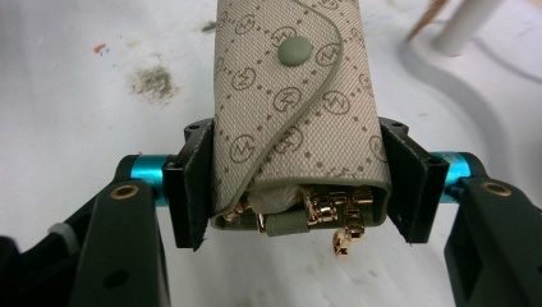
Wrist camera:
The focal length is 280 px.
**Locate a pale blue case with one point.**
Not visible.

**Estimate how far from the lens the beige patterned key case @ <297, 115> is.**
83 mm.

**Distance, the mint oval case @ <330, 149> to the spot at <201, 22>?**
Not in frame.

